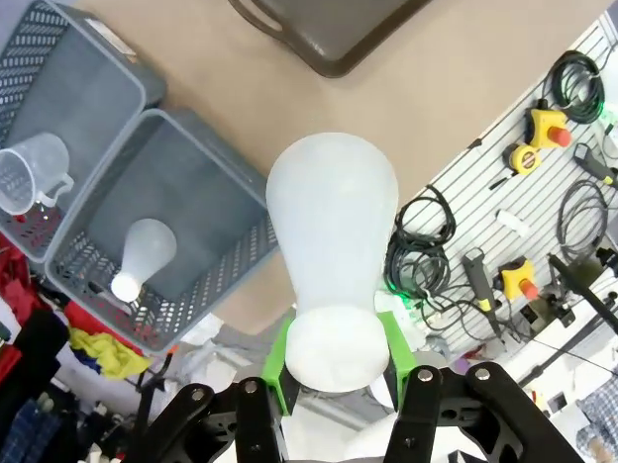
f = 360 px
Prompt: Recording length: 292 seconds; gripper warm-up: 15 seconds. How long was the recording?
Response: The recording was 292 seconds long.

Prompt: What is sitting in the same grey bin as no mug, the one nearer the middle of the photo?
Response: A white, bulb-shaped container is lying in that grey bin.

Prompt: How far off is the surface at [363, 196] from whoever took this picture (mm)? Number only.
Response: 179

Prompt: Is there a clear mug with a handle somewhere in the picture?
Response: Yes, there is.

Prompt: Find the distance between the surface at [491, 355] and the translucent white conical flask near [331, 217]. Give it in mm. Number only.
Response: 978

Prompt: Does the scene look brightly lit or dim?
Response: Brightly lit, with some washed-out areas.

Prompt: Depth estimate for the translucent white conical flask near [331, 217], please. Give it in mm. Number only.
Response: 165

